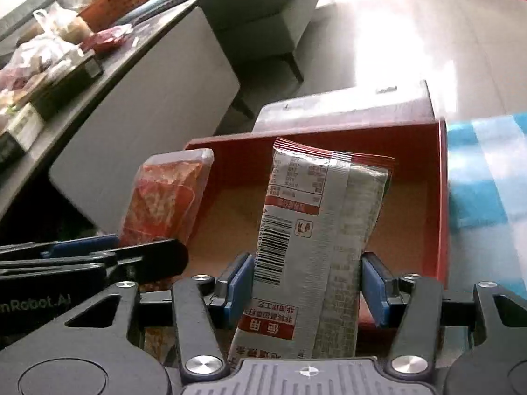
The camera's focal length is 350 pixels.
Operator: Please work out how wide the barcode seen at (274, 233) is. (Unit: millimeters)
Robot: I'd say 12 mm.
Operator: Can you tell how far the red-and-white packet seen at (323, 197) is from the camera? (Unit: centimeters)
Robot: 13.5 cm, roughly.
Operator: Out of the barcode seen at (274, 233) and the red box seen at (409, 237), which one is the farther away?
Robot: The red box is more distant.
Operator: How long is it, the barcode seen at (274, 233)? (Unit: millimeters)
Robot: Probably 26 mm.
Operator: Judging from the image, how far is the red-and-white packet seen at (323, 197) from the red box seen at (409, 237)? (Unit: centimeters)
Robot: My estimate is 17.9 cm.
